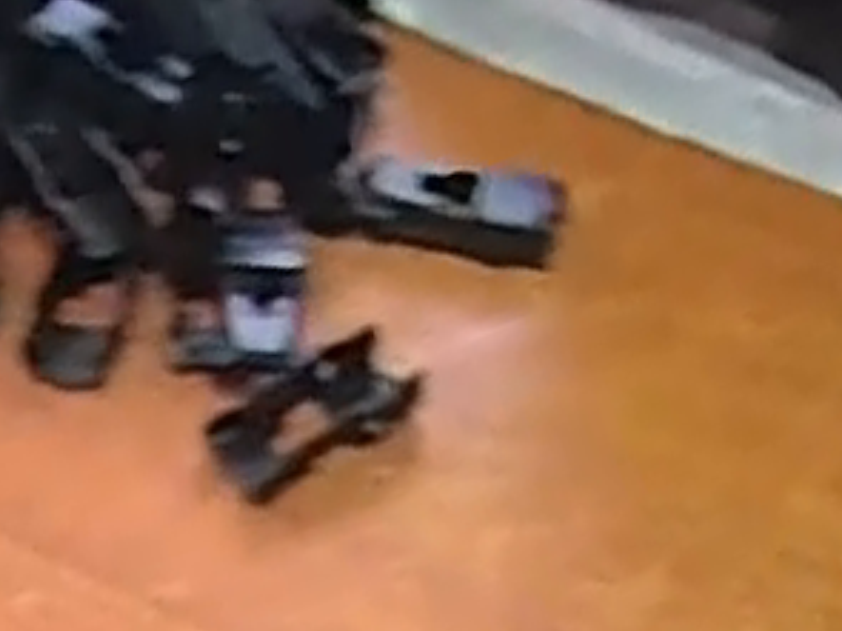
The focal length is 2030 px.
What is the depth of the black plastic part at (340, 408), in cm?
50.8
